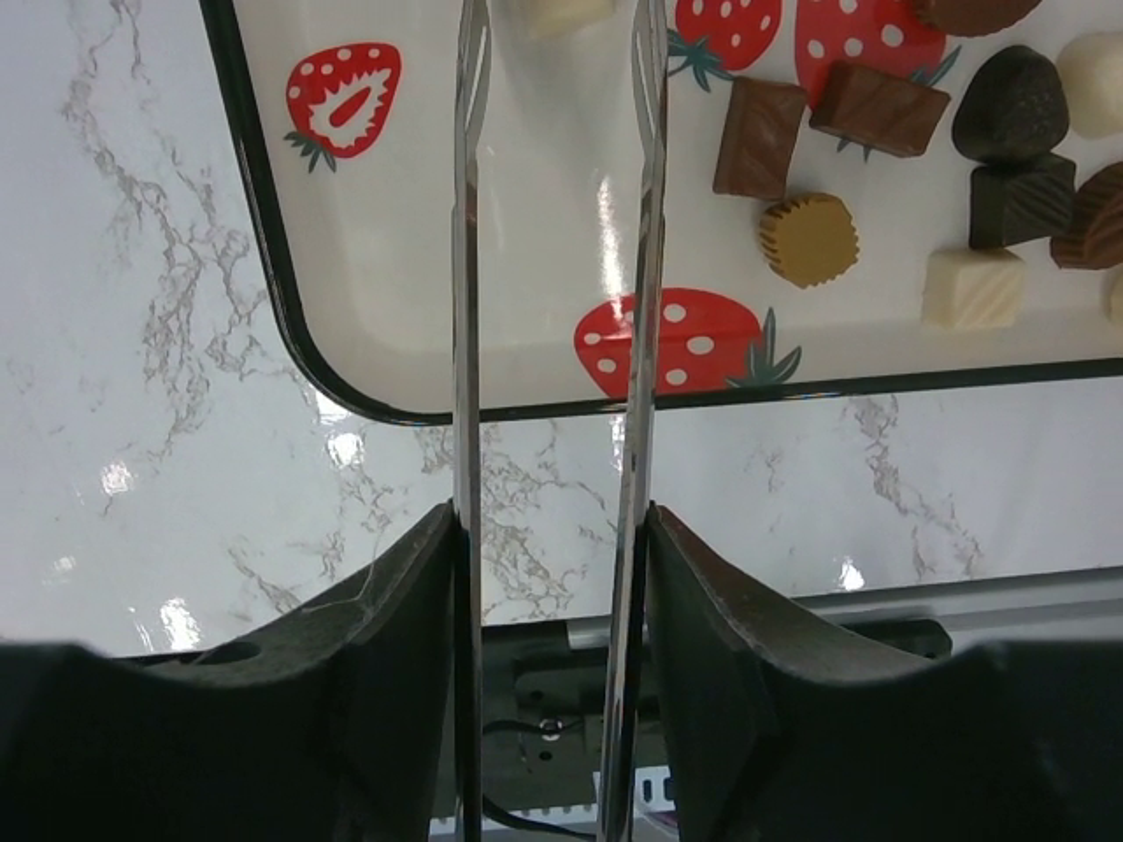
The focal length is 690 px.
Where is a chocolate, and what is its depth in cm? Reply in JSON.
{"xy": [765, 109], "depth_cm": 20.7}
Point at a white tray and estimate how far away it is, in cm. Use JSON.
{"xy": [353, 235], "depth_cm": 23.1}
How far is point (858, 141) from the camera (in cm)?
21.8
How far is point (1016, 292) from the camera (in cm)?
23.0
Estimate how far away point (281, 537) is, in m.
0.286
